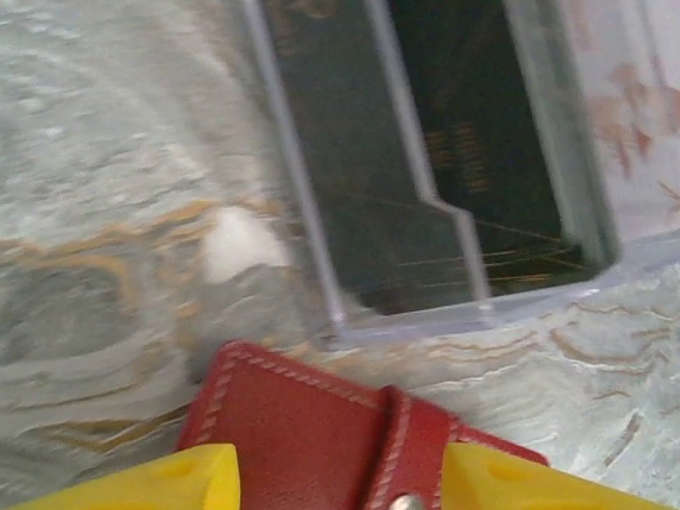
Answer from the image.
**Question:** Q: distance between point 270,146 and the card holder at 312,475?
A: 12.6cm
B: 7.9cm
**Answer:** B

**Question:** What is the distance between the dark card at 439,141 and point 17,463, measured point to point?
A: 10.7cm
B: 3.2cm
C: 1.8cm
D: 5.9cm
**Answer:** A

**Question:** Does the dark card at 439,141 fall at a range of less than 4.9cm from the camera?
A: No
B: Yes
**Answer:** A

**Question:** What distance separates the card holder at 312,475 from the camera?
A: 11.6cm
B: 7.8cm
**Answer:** A

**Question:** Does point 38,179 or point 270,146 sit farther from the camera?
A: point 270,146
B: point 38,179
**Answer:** A

